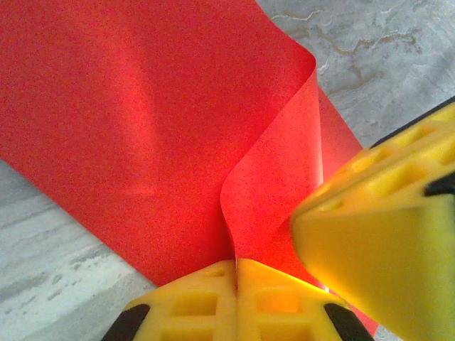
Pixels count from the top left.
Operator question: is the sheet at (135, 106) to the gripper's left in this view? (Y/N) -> Y.
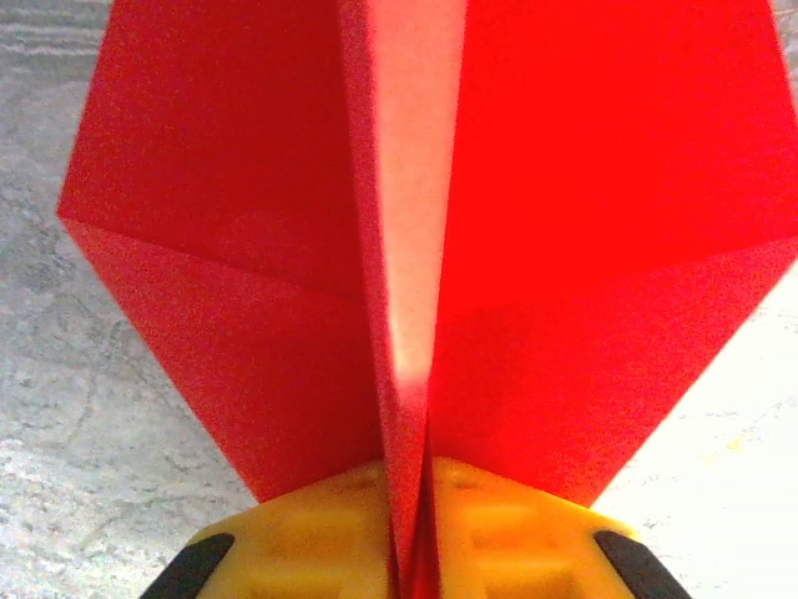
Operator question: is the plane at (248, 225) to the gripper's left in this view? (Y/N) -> Y.
